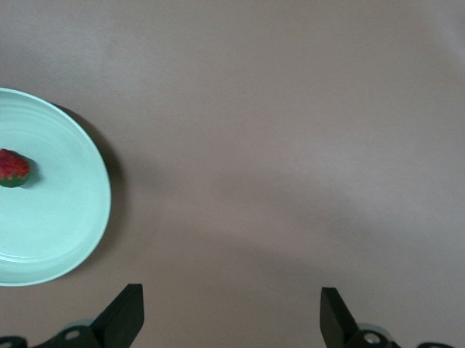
Would the fingertips undershoot the strawberry at [14, 167] if the gripper advanced 31 cm? No.
Determine whether the strawberry at [14, 167] must be displaced right or left in the image frame to align with the gripper. Right.
In the camera's frame, what displacement brings the strawberry at [14, 167] to where the pale mint-green plate at [54, 217] is? Give left/right, up/down and forward/back. Right: 2.0 cm, down: 5.1 cm, forward: 2.9 cm.
